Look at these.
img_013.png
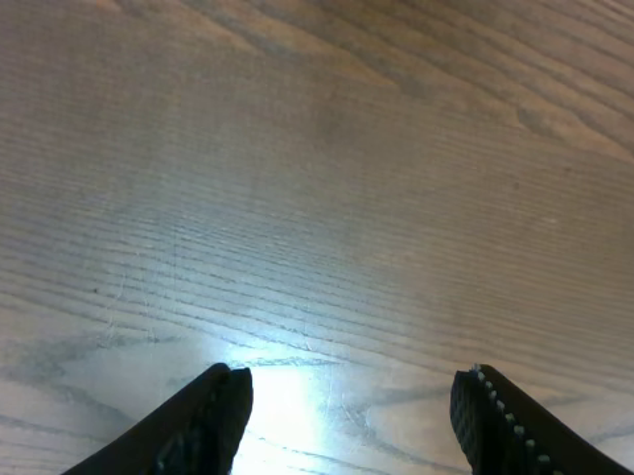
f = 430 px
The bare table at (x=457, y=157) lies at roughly eleven inches from the camera.
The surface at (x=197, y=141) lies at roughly ten inches from the camera.
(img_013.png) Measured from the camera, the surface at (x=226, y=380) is four inches away.
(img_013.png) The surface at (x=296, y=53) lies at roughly ten inches from the camera.
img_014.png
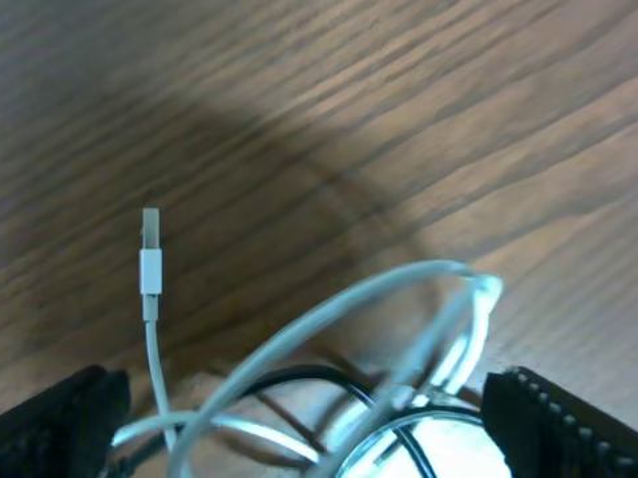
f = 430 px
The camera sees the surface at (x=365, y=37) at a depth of six inches.
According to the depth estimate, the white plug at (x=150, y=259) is six inches from the camera.
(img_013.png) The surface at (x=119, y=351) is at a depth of eleven inches.
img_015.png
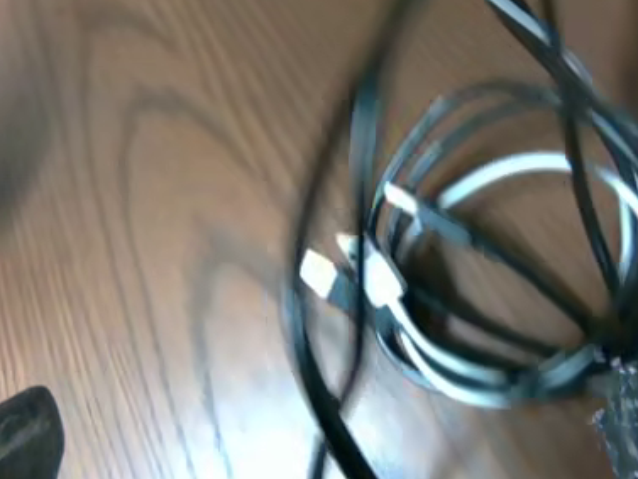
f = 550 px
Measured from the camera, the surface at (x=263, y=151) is ten inches away.
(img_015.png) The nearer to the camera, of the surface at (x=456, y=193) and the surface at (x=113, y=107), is the surface at (x=456, y=193).
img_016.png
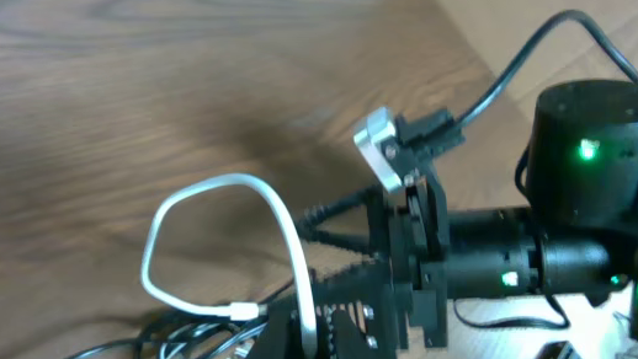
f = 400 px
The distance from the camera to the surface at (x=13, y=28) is fifteen inches.
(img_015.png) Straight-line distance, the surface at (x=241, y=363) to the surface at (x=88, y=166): six inches.
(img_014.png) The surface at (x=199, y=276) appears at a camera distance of six inches.
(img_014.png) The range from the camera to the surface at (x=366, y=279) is six inches.
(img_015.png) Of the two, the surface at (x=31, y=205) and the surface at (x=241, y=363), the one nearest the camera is the surface at (x=241, y=363).
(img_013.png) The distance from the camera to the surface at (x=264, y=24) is ten inches.
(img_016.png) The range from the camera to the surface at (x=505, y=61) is thirty-two inches.
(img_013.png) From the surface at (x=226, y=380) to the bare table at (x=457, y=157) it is nine inches.
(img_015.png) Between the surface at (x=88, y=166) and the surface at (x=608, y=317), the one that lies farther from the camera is the surface at (x=88, y=166).
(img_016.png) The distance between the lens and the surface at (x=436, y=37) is thirty-one inches.
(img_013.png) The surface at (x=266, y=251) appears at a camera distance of eleven inches.
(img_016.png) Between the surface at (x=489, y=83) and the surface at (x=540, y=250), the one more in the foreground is the surface at (x=540, y=250).
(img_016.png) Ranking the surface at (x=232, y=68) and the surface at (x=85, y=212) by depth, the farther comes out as the surface at (x=232, y=68).
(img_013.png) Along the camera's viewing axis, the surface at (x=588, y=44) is ten inches out.
